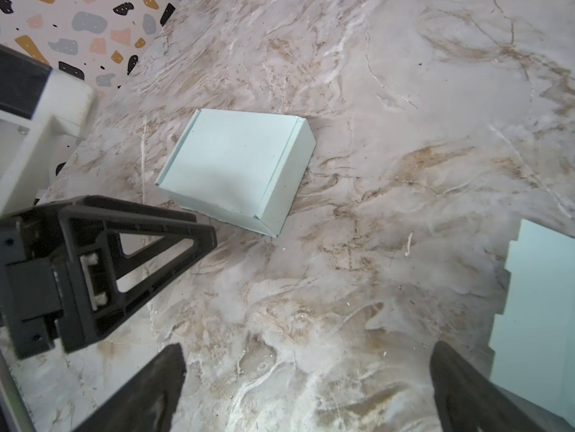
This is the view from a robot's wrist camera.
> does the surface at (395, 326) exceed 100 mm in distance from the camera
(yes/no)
yes
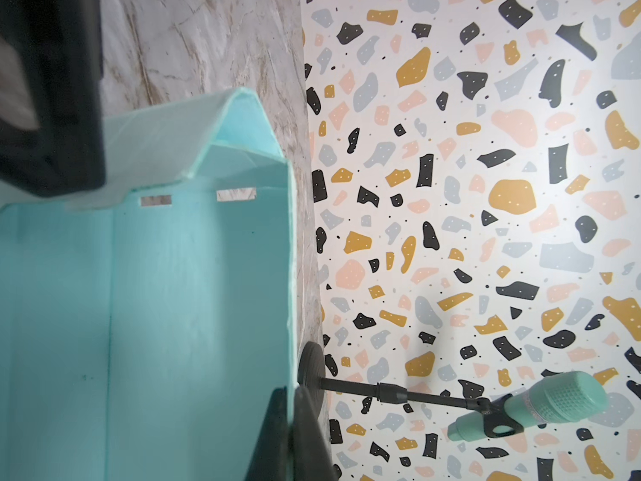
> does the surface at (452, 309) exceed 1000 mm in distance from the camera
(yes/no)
no
